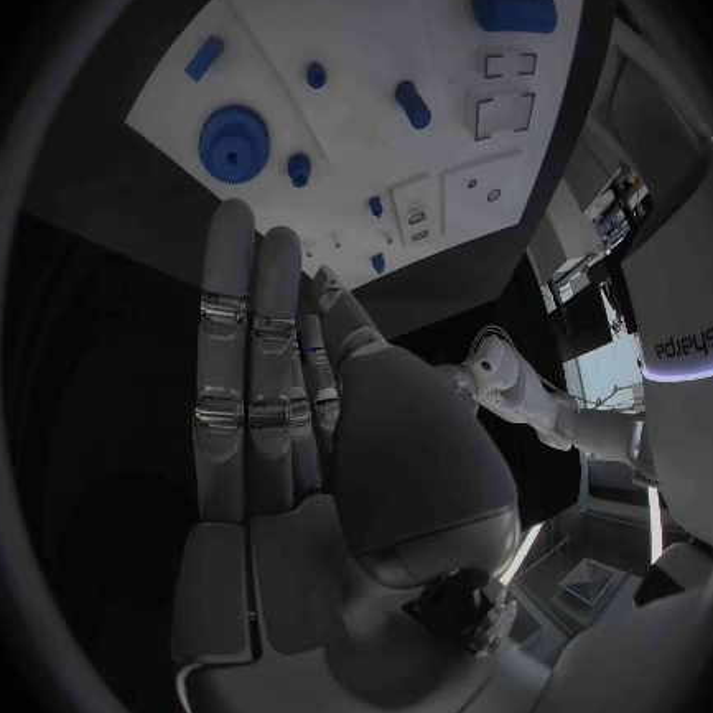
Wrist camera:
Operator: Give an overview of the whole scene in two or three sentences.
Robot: A grey robotic hand with jointed fingers reaches toward a white board that holds several blue parts, including a toothed gear and some cylinders. On the right are a white robot body and another robot arm. The background is mostly dark, with parts of a room visible on the right.
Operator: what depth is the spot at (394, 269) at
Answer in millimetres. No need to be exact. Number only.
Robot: 393
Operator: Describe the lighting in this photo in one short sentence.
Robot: The photo is rather dim, with dark surroundings and a few bright patches on the right.
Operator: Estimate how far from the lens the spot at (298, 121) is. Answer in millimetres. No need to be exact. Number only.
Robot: 146
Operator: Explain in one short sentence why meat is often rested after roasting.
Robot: Resting lets the juices redistribute and thicken, so less is lost when the meat is cut.
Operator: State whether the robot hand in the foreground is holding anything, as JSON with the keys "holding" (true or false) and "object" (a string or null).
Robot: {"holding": false, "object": null}
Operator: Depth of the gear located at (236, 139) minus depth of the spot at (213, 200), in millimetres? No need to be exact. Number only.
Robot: -58
